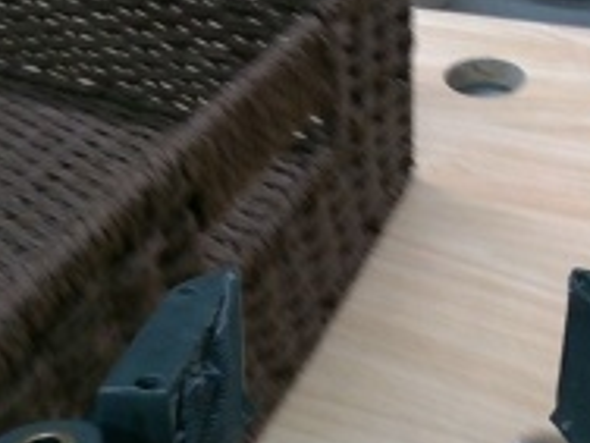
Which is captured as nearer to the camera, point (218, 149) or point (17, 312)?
point (17, 312)

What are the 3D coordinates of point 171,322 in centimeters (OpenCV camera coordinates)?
(-1.5, 1.3, 8.6)

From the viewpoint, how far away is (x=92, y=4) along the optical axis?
0.383 metres

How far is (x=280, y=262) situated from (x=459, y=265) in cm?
10.4

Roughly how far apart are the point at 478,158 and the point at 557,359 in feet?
0.452

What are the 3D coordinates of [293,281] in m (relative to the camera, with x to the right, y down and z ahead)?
(0.000, 0.022, 0.248)

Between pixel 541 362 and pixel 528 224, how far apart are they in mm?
83

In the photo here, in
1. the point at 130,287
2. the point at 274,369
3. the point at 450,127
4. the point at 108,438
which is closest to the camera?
the point at 108,438

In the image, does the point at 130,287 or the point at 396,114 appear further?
the point at 396,114

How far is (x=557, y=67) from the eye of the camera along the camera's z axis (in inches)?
16.84

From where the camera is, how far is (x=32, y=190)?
0.370 metres

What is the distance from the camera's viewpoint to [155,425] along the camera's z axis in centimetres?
6.9

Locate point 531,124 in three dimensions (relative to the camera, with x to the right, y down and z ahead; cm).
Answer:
(13.4, -5.5, 38.2)

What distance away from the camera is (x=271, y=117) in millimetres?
206

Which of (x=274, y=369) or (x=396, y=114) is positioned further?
(x=396, y=114)

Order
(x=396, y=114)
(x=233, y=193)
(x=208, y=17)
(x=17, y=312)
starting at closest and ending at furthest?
1. (x=17, y=312)
2. (x=233, y=193)
3. (x=396, y=114)
4. (x=208, y=17)

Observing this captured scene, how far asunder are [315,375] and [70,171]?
0.190 m

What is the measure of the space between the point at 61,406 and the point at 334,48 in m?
0.142

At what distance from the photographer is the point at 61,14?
401 millimetres

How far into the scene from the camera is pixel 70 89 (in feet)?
1.440

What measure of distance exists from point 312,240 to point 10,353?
132 mm

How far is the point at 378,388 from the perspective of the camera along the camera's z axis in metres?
0.258

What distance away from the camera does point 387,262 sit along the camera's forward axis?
310 mm
